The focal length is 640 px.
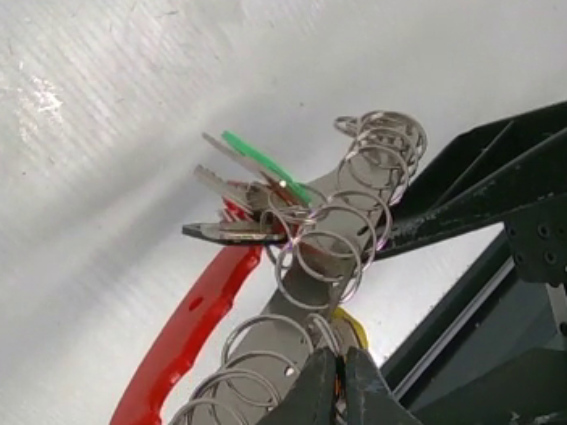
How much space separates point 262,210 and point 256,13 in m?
0.153

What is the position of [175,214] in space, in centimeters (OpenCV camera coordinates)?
(-5.1, 0.1, 30.9)

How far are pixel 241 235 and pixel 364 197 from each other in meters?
0.038

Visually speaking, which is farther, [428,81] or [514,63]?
[514,63]

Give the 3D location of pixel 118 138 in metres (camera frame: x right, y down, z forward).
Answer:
(-0.072, -0.032, 0.293)

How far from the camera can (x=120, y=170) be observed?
0.969 ft

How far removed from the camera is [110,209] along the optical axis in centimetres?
29.5

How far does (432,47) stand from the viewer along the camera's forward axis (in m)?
0.364

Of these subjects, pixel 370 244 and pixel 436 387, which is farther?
pixel 436 387

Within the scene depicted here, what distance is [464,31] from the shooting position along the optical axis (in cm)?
37.4

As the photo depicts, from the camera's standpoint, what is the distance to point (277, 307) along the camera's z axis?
171 millimetres

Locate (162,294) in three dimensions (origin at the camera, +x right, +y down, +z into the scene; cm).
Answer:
(-5.8, 4.0, 31.0)

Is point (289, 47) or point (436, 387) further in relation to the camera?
point (436, 387)

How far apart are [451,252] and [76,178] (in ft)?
0.734

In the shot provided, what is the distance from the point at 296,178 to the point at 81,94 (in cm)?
11.0

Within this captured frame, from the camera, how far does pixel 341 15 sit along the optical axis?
33.6 centimetres

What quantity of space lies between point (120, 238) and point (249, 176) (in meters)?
0.069

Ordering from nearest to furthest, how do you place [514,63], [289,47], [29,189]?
[29,189]
[289,47]
[514,63]

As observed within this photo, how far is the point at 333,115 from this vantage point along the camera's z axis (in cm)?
34.1

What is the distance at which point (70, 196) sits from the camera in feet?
0.941

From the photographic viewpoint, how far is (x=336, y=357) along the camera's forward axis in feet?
0.447

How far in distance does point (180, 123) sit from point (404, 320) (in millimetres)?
179

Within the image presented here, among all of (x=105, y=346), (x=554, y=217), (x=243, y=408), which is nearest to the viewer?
(x=243, y=408)
